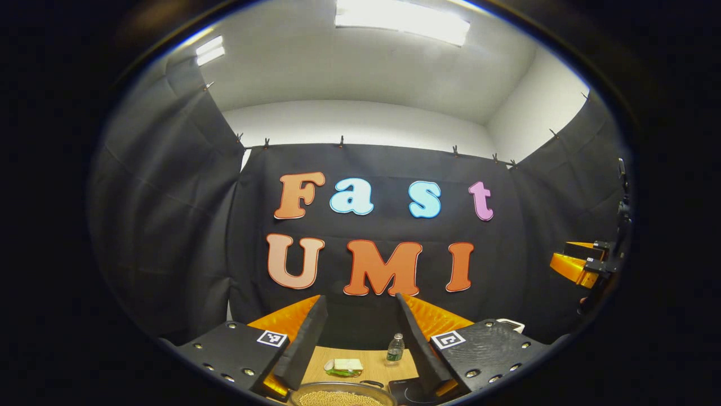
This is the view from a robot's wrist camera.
### From the camera, how far is point 486,219?
The camera is 0.67 meters from point 486,219.

